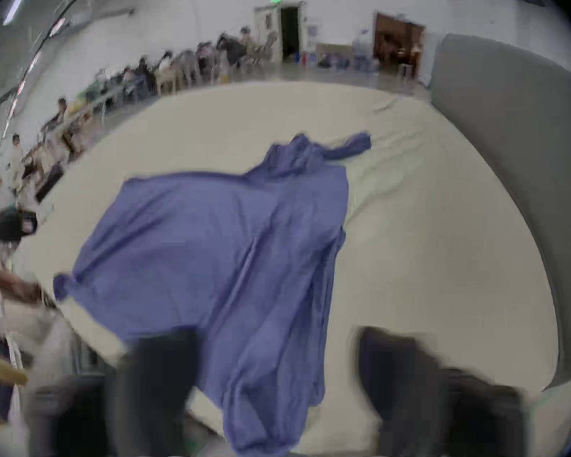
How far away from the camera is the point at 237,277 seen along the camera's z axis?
0.915 ft

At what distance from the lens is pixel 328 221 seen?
33.8 cm

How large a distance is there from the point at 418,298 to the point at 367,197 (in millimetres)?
212

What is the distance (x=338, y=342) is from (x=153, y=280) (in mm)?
291

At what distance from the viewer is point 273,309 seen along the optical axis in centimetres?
24.9

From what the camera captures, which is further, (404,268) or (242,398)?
(404,268)

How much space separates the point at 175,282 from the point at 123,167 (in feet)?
1.853

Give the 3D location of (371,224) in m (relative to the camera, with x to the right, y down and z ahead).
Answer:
(0.149, -0.007, 0.336)

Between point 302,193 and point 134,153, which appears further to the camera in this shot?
point 134,153

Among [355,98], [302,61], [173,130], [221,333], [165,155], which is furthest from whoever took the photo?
[302,61]

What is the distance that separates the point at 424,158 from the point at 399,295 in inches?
17.65

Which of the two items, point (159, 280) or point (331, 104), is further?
point (331, 104)

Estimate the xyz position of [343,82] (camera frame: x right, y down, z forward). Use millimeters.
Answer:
(1193, -2942, 3362)

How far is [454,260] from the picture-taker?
0.278 m

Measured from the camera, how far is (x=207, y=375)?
197 millimetres

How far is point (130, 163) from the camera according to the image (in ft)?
1.804

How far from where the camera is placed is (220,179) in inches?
16.69

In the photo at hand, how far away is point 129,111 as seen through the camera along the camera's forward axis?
3637mm

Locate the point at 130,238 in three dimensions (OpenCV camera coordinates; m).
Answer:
(-0.311, 0.018, 0.334)

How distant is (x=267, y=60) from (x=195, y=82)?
6.335 ft

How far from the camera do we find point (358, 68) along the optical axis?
4297 millimetres

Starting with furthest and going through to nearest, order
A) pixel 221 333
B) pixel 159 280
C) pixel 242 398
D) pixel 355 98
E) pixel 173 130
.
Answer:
pixel 355 98
pixel 173 130
pixel 159 280
pixel 221 333
pixel 242 398

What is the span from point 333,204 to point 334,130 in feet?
1.112
